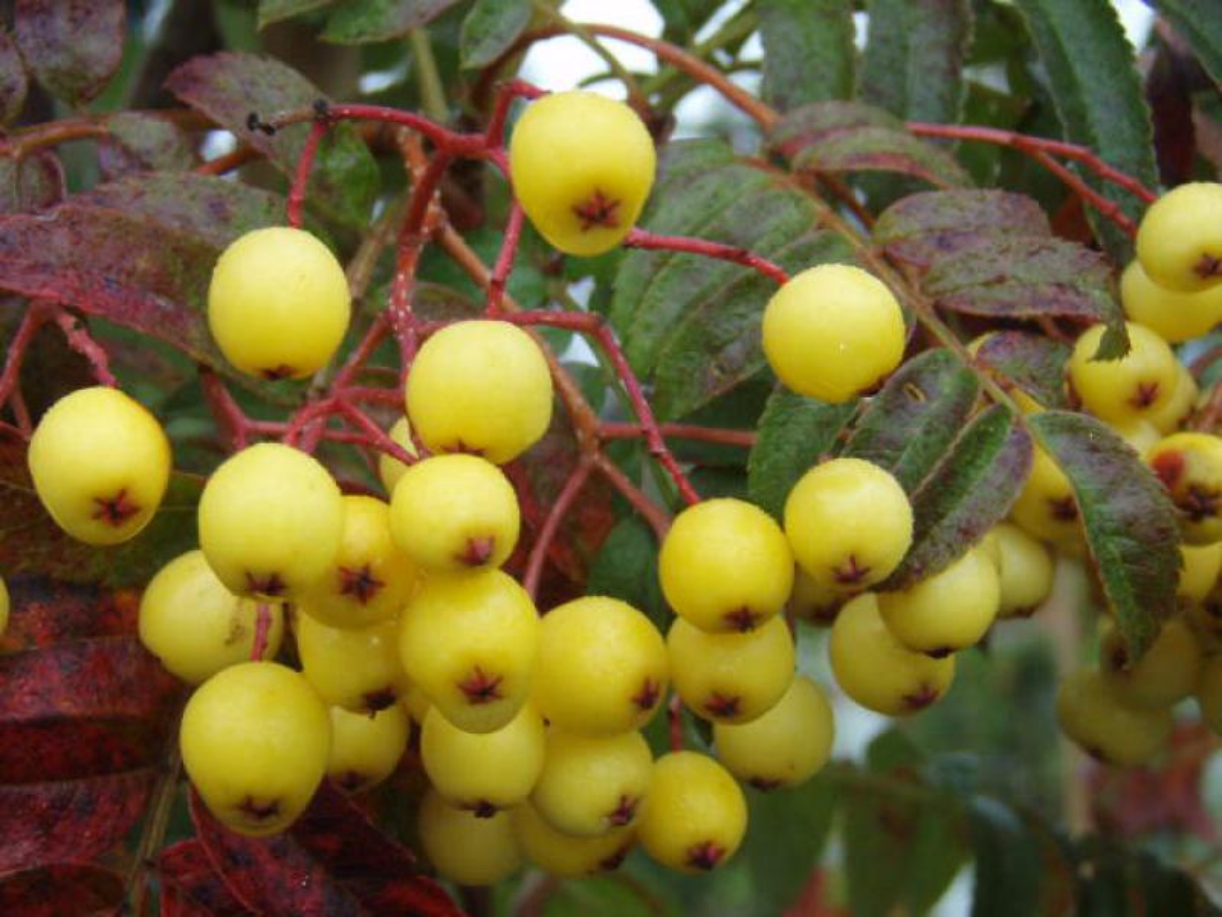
the green leaf at (1120,521) depth estimate	16 cm.
true width of the ripe fruit at (255,745)	1 cm.
lens-to-ripe fruit at (255,745) distance	15 cm.
